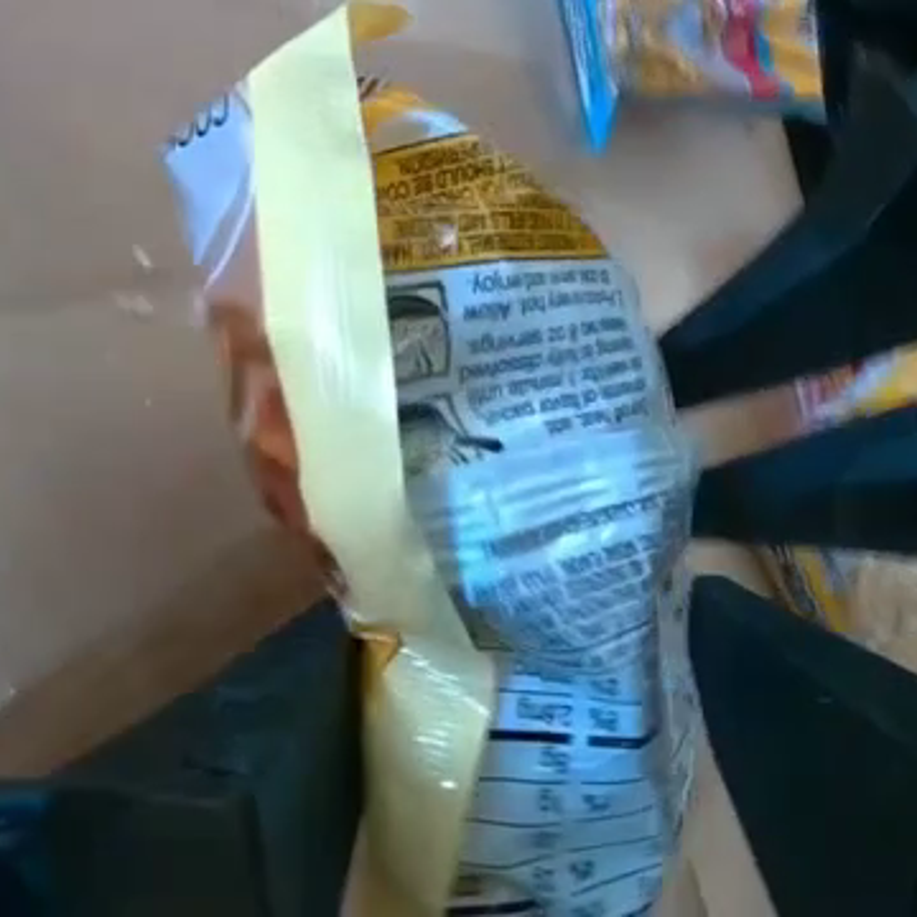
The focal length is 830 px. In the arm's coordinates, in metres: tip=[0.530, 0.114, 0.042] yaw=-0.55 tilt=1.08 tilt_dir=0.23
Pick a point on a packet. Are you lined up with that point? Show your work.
Packet: pixel (467, 444)
Spot straight below the gripper: (331, 634)
Error right in the image ≈ -0.029 m (measured parallel to the ground, though from here the point appears right of the landing spot)
Error up in the image ≈ 0.014 m
Image right, in the arm's axes = (cos(yaw), sin(yaw)) = (cos(-0.55), sin(-0.55)) = (0.853, -0.523)
Image up, in the arm's axes = (-sin(yaw), cos(yaw)) = (0.523, 0.853)
Move = error right * image right + error up * image up = -0.029 * (0.853, -0.523) + 0.014 * (0.523, 0.853) = (-0.017, 0.027) m
New position = tip + move = (0.530, 0.114) + (-0.017, 0.027) = (0.513, 0.141) m
Distance to move = sqrt((-0.017)^2 + 0.027^2) = 0.032 m
Lined up (within 0.02 m)? 0.032 >= 0.02, so no
